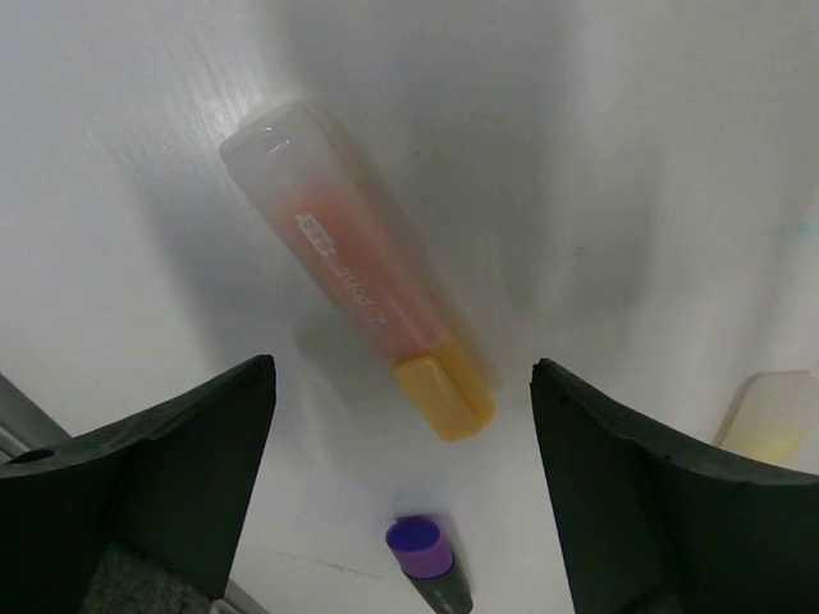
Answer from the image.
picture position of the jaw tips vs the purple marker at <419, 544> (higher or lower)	higher
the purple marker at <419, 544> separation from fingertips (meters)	0.118
